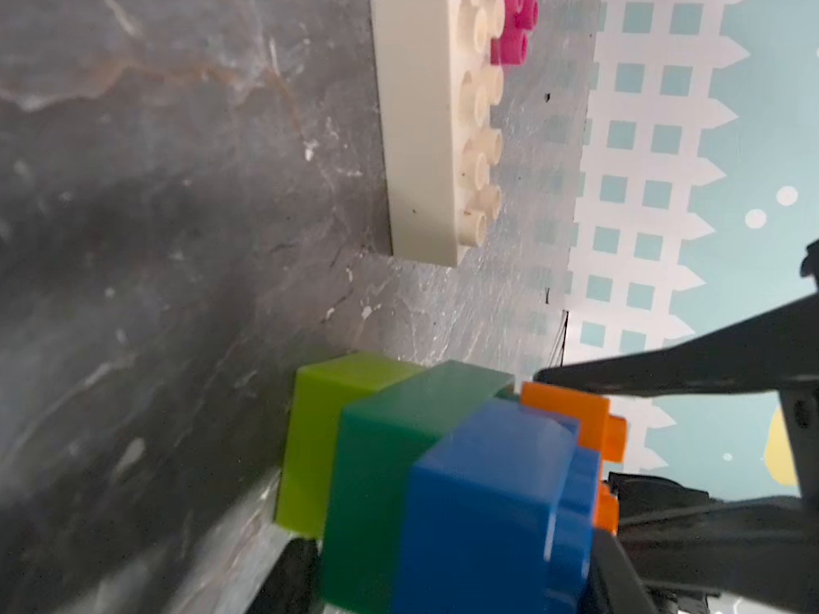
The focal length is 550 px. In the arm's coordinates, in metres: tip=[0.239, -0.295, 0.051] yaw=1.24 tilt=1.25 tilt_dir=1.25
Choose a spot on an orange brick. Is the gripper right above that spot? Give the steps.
Orange brick: at (605, 431)
Going straight down, the gripper lands at: (380, 554)
Error right in the picture ≈ 0.052 m
Error up in the picture ≈ -0.009 m (measured parallel to the ground, though from here the point appears above the landing spot)
Picture right, in the arm's axes = (cos(yaw), sin(yaw)) = (cos(1.24), sin(1.24)) = (0.325, 0.946)
Picture up, in the arm's axes = (-sin(yaw), cos(yaw)) = (-0.946, 0.325)
Move = error right × picture right + error up × picture up = 0.052 × (0.325, 0.946) + (-0.009) × (-0.946, 0.325) = (0.025, 0.046) m
Goal = tip + move = (0.239, -0.295) + (0.025, 0.046) = (0.264, -0.249) m
Distance to move = √(0.025² + 0.046²) = 0.052 m
Lined up (within 0.02 m)? 0.052 ≥ 0.02, so no
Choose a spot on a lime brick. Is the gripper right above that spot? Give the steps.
Lime brick: at (346, 380)
Going straight down, the gripper lands at: (380, 554)
Error right in the picture ≈ 0.022 m (measured parallel to the ground, though from here the point appears left of the landing spot)
Error up in the picture ≈ 0.016 m
Picture right, in the arm's axes = (cos(yaw), sin(yaw)) = (cos(1.24), sin(1.24)) = (0.325, 0.946)
Picture up, in the arm's axes = (-sin(yaw), cos(yaw)) = (-0.946, 0.325)
Move = error right × picture right + error up × picture up = 0.022 × (0.325, 0.946) + 0.016 × (-0.946, 0.325) = (-0.008, 0.026) m
Goal = tip + move = (0.239, -0.295) + (-0.008, 0.026) = (0.231, -0.269) m
Distance to move = √((-0.008)² + 0.026²) = 0.027 m
Lined up (within 0.02 m)? 0.027 ≥ 0.02, so no
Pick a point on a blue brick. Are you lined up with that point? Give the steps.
Blue brick: at (506, 483)
Going straight down, the gripper lands at: (380, 554)
Error right in the picture ≈ 0.003 m
Error up in the picture ≈ 0.019 m
Picture right, in the arm's axes = (cos(yaw), sin(yaw)) = (cos(1.24), sin(1.24)) = (0.325, 0.946)
Picture up, in the arm's axes = (-sin(yaw), cos(yaw)) = (-0.946, 0.325)
Move = error right × picture right + error up × picture up = 0.003 × (0.325, 0.946) + 0.019 × (-0.946, 0.325) = (-0.017, 0.009) m
Goal = tip + move = (0.239, -0.295) + (-0.017, 0.009) = (0.222, -0.286) m
Distance to move = √((-0.017)² + 0.009²) = 0.019 m
Lined up (within 0.02 m)? 0.019 < 0.02, so yes
